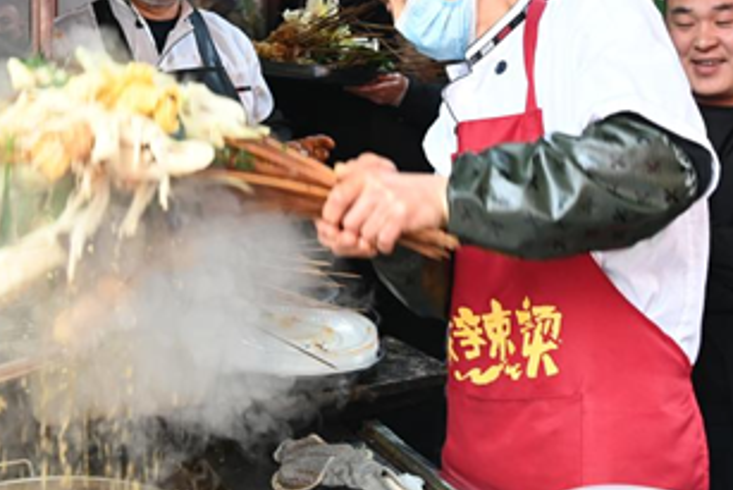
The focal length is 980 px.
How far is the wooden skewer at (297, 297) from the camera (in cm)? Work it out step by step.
Opposite edges: (265, 301), (337, 294)
Actual size ≈ 21.5 cm
Size in the image = √((337 - 265)² + (301 - 294)²) = 72 px
Depth = focal length · actual size / size in the image = 980 · 21.5 / 72 = 292.6 cm
